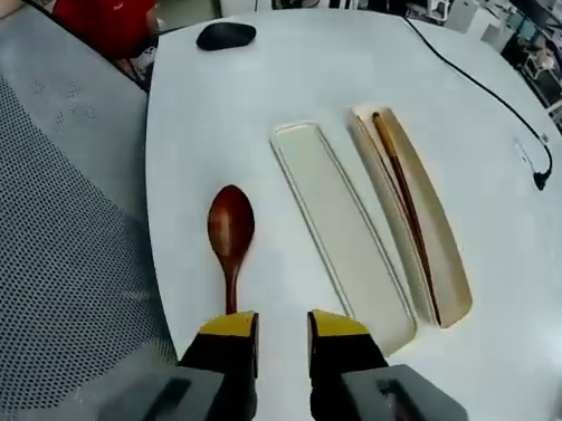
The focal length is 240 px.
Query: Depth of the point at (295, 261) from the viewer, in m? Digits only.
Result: 0.192
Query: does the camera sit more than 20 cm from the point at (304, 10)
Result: Yep
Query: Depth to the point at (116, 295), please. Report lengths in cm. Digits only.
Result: 16.2
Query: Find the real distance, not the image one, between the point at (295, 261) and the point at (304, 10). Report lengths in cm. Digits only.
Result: 52.1
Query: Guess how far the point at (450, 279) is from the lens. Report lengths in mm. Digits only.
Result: 173
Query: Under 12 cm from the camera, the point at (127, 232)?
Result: Nope
